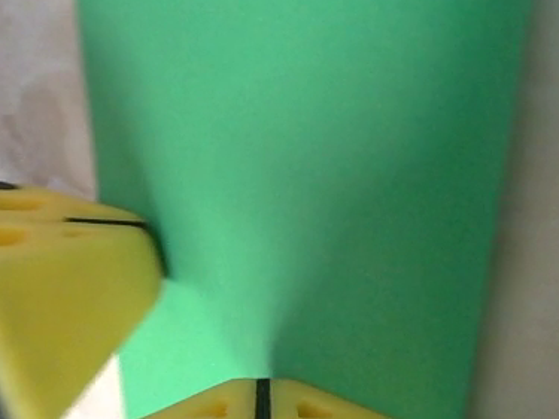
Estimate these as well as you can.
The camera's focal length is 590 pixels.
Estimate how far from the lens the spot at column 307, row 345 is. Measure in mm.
approximately 96 mm

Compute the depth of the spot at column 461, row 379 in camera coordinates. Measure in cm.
approximately 7.8 cm

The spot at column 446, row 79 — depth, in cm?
approximately 6.6 cm

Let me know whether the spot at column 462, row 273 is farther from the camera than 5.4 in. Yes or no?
no

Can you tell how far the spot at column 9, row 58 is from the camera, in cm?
approximately 14.6 cm

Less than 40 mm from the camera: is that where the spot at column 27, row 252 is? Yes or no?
no

